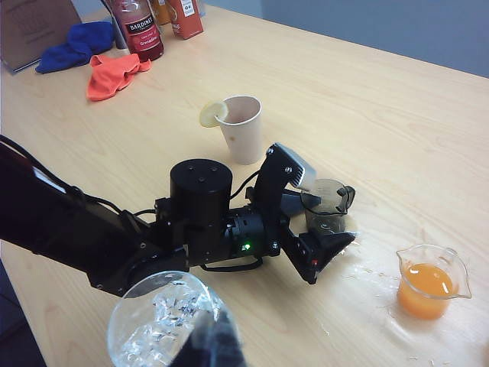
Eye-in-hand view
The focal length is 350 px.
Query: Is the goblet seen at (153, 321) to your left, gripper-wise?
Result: yes
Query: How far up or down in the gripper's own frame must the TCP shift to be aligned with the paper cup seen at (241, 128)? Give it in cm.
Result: The gripper should go 11.6 centimetres down.
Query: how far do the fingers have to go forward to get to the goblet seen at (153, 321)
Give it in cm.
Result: The goblet seen at (153, 321) is 8.2 centimetres ahead.
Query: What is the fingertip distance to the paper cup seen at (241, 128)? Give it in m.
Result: My estimate: 0.429 metres.
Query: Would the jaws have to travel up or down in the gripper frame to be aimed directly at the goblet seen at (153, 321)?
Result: The gripper should go down.
